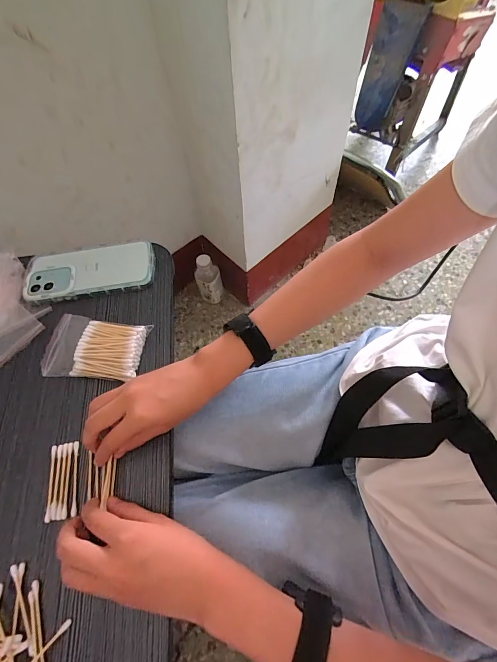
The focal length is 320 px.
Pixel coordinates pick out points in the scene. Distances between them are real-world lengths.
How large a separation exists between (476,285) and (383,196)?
105.1 centimetres

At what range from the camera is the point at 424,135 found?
3.776 ft

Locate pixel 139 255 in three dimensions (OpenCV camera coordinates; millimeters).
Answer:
(-149, -102, 439)

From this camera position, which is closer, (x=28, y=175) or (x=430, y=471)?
(x=430, y=471)

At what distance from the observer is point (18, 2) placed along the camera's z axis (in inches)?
14.99

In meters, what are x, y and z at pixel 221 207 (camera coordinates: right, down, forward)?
(-0.061, -0.279, 0.727)

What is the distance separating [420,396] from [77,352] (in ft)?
1.23

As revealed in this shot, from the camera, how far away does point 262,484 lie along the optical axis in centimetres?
37.9

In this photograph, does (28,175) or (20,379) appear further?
(28,175)

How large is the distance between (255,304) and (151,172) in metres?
0.46

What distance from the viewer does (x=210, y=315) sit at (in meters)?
0.96

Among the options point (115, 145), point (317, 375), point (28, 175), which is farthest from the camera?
point (115, 145)

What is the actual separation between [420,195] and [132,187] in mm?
570

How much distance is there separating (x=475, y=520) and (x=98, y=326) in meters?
0.42

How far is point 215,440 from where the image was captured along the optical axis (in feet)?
1.22

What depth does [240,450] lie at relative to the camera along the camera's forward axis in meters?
0.38

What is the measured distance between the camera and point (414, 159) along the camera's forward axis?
1252 mm

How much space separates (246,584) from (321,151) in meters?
0.79

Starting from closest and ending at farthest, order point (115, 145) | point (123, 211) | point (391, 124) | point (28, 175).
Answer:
point (28, 175)
point (115, 145)
point (123, 211)
point (391, 124)

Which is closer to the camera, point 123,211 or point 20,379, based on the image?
point 20,379

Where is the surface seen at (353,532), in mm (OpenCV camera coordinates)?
(110, 212, 339)

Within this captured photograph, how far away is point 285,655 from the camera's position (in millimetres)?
227

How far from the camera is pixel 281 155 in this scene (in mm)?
635
